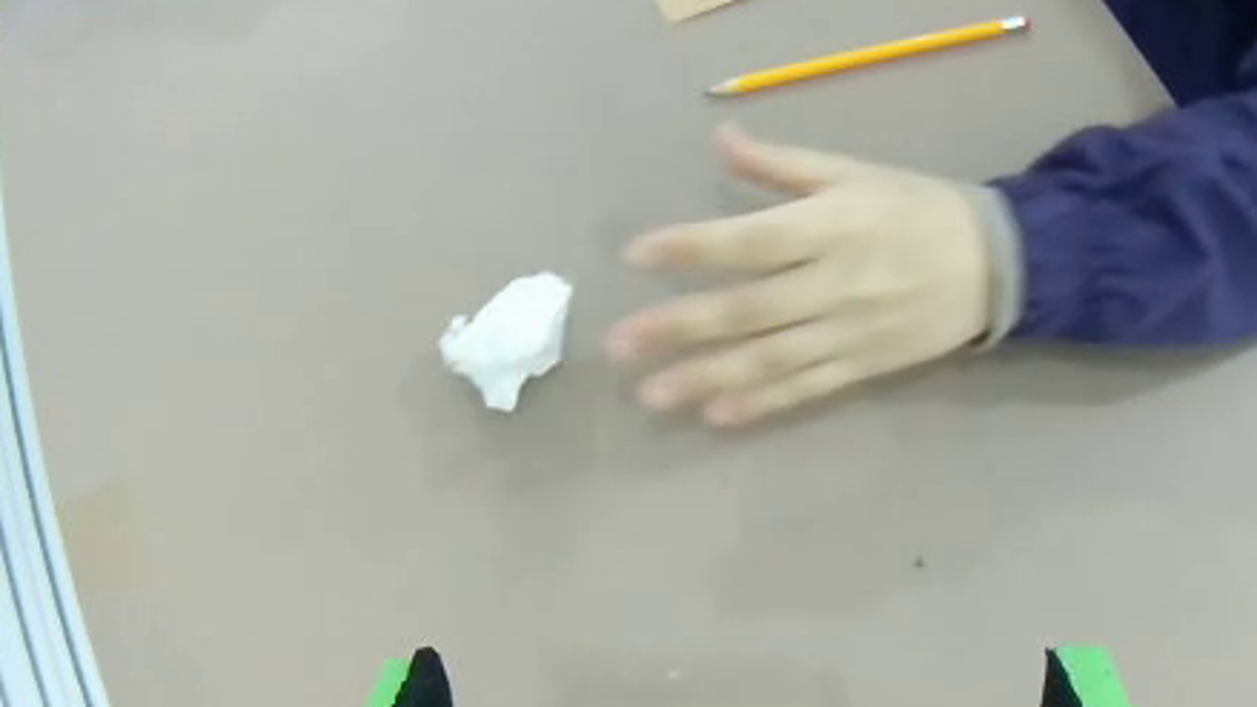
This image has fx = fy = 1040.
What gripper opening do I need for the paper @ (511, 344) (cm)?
roughly 3.9cm
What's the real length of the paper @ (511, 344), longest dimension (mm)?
roughly 57mm
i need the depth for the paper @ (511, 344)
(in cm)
roughly 41.9cm
